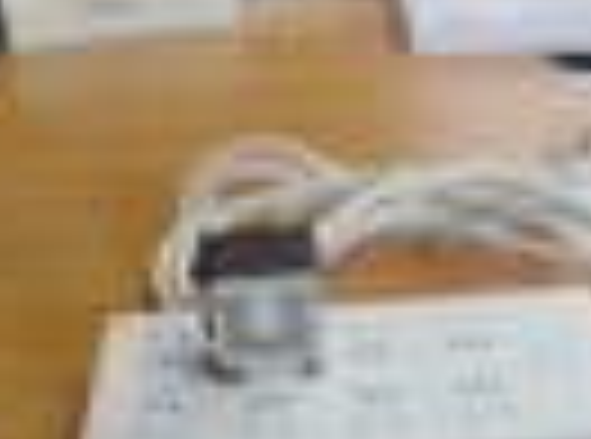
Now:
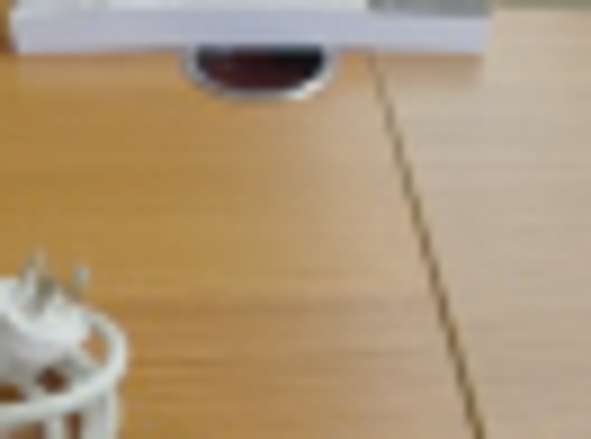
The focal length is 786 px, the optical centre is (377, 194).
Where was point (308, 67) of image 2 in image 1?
out of view
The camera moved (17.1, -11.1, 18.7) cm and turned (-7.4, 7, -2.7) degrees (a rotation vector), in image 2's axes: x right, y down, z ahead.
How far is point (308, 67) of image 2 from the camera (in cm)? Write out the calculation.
In image 1: out of view, so can't triangulate
Depth ≈ 43.3 cm
